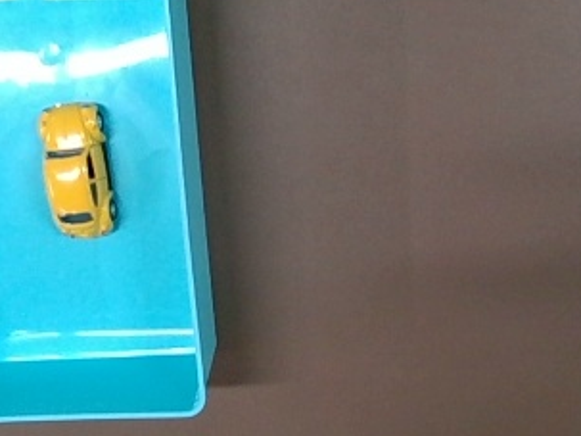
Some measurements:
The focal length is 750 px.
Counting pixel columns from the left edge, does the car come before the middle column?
yes
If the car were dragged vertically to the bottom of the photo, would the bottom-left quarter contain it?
yes
